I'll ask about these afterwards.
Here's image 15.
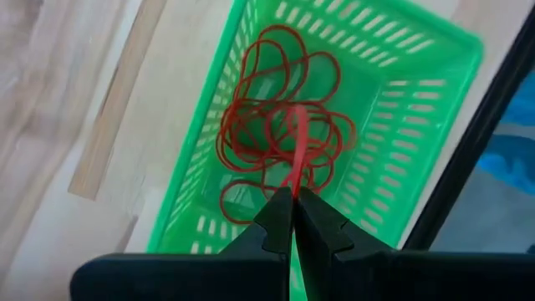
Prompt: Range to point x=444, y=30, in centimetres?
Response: 11.9

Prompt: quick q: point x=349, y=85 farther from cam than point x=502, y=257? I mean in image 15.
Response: Yep.

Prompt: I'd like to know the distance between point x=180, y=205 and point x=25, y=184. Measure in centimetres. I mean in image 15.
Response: 10.2

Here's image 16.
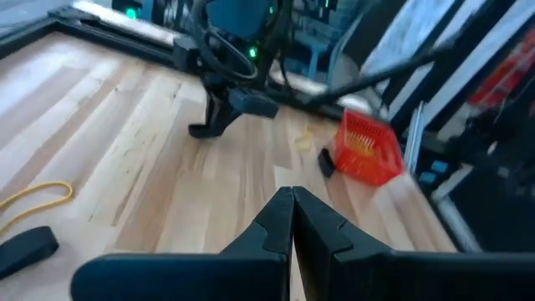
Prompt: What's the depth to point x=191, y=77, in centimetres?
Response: 52.8

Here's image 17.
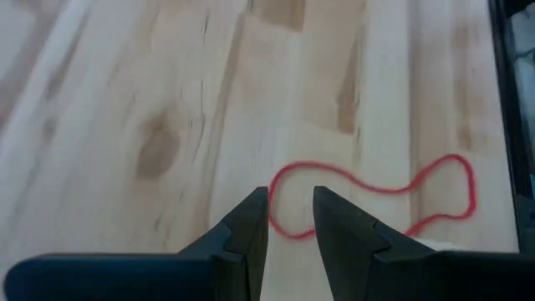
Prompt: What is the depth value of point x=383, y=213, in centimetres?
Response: 16.6

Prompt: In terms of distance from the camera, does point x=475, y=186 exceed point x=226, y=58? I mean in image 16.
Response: Yep.

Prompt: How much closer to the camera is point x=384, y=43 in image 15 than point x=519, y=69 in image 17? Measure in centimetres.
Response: 9.8

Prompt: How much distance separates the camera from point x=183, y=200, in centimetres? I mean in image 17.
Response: 13.4

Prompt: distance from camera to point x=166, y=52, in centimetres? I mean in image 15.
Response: 15.5

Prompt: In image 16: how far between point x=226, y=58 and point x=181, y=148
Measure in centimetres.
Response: 13.9

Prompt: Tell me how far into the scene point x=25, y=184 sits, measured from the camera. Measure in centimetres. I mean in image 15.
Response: 15.6

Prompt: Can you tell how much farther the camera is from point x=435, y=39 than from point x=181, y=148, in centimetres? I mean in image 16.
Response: 244.1

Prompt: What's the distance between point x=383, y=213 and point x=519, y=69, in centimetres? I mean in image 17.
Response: 20.2

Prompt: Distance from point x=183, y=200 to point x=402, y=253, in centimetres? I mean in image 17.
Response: 10.4

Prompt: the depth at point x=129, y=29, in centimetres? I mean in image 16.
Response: 54.8

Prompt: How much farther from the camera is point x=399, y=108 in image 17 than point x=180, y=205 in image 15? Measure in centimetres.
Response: 6.0

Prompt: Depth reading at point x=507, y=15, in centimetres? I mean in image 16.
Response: 48.0

